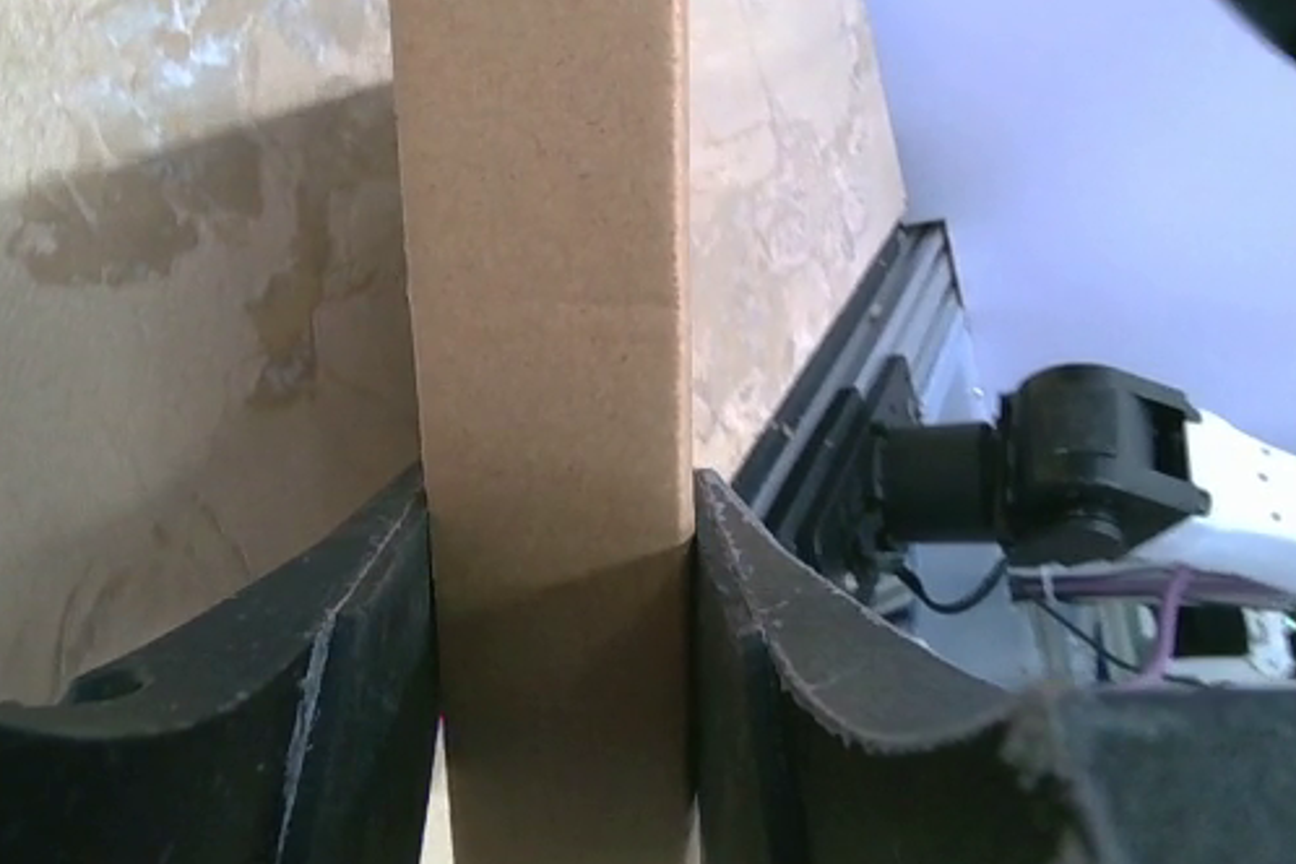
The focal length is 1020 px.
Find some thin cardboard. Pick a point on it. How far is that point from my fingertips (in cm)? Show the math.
Where the fingertips would meet: at (566, 480), depth ≈ 14.8 cm
Thin cardboard: at (540, 6), depth ≈ 10.3 cm
Forward = object depth − fingertip depth = 10.3 − 14.8 = -4.5 cm
Right of the fingertips ≈ 0.0 cm
Down from the fingertips ≈ -5.5 cm
Total distance = √(forward² + right² + down²) = √((-4.5)² + 0.0² + (-5.5)²) = 7.1 cm
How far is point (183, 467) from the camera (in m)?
0.200
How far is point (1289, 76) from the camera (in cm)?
62.7
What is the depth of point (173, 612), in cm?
19.4
